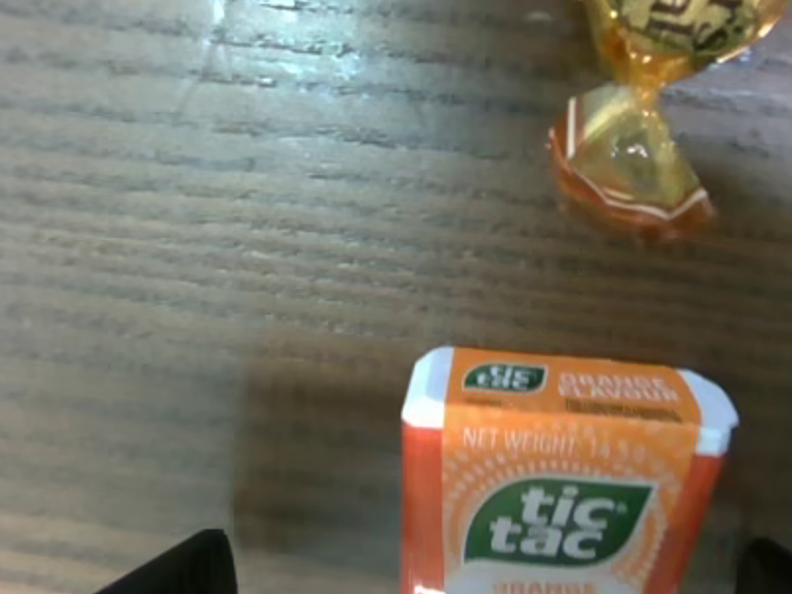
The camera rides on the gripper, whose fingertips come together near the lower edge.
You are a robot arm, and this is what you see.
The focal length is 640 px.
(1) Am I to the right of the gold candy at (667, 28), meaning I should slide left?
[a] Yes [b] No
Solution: b
